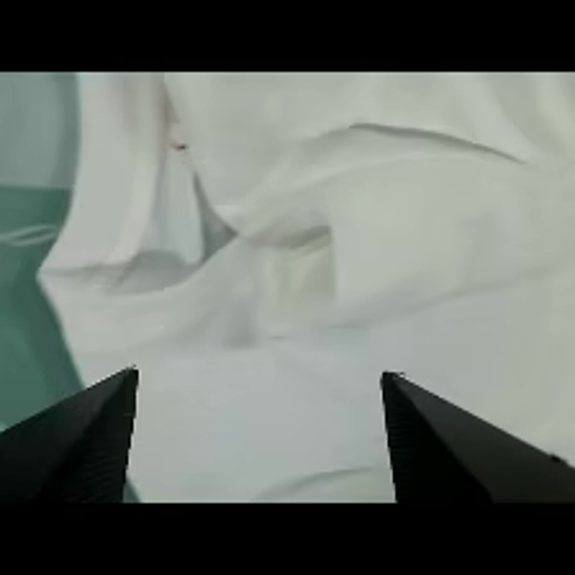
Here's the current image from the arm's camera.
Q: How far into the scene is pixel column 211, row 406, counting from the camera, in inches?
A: 11.9in or so.
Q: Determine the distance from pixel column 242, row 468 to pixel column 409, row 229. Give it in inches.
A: Roughly 6.0in.
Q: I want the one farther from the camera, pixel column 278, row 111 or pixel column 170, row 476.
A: Pixel column 170, row 476 is the farther one.
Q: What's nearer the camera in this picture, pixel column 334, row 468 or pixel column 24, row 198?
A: That's pixel column 24, row 198.
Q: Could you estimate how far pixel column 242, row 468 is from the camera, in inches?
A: The camera is 12.9in from pixel column 242, row 468.
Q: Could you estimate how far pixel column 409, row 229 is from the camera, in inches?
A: I'd estimate 12.2in.
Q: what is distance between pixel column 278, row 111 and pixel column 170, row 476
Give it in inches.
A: 7.2in or so.
